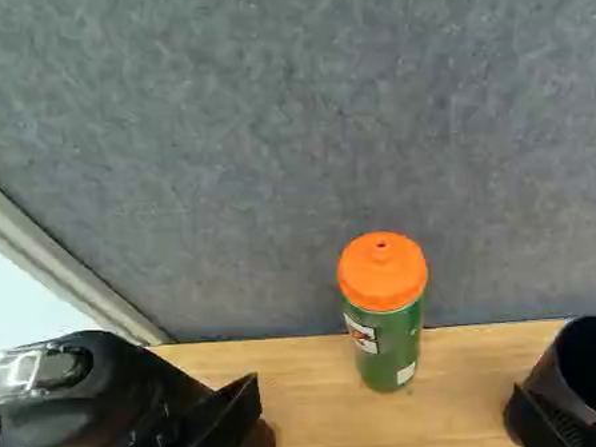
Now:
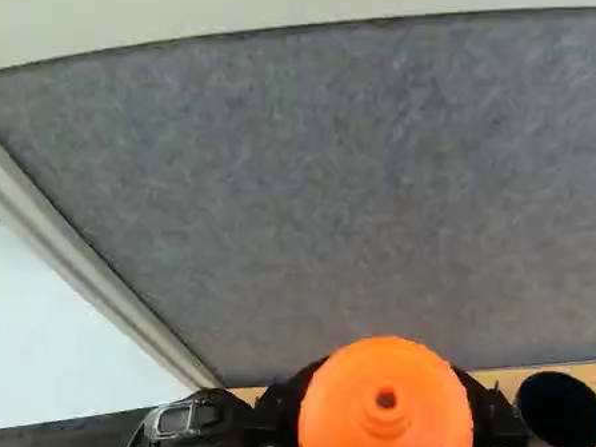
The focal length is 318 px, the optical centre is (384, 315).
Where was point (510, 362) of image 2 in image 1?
[526, 314]
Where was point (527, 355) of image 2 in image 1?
[545, 307]
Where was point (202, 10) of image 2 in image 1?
out of view
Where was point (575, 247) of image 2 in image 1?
out of view
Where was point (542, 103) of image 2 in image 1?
out of view
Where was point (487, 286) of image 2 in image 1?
[512, 201]
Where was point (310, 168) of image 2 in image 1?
out of view
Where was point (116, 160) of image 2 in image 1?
out of view
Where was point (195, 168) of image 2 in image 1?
out of view
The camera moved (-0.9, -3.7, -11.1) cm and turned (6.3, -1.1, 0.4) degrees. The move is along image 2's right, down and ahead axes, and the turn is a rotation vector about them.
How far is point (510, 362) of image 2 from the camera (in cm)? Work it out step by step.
Same point in image 1: (526, 314)
Lens distortion: small
Without the rotation = (526, 314) rotated by (-6.3, 1.1, -0.4) degrees = (534, 348)
Disparity in x = 534 − 510 = 24 px
Pixels from centre = 534 − 384 = 150 px
Depth = (focal length × move right − pixels from centre × move ahead) ÷ disparity = (318 × (-0.9) − 150 × (-11.1)) ÷ 24 = (-286.2 − (-1665)) ÷ 24 = 1378.8 ÷ 24 = 57.4 cm
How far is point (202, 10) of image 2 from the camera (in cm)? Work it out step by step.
Same point in image 1: out of view, so can't triangulate
Depth ≈ 19.9 cm
